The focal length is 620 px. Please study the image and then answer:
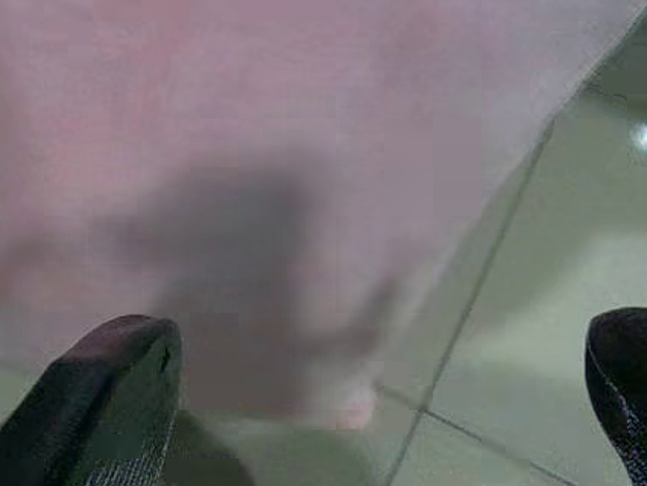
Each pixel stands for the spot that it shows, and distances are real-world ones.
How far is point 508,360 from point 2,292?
0.489 meters

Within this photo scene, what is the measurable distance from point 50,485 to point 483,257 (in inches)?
26.14

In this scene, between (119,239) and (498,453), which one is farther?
(498,453)

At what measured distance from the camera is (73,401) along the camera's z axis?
0.069 meters

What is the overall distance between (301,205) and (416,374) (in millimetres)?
413

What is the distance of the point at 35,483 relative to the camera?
0.196 feet

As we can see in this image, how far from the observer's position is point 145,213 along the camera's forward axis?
0.766 ft

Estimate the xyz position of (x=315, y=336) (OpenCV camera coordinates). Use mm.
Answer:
(-4, 45, 295)

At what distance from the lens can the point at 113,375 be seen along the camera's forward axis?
0.075 m

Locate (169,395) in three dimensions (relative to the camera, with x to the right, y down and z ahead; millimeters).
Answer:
(-25, 24, 98)

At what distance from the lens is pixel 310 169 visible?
0.729 feet

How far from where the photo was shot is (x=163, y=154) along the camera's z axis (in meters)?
0.217

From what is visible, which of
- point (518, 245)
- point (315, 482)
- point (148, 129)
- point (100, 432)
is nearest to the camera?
point (100, 432)

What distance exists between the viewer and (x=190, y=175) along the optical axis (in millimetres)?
222

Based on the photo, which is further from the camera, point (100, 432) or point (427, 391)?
point (427, 391)

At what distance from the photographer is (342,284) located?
26.9 cm
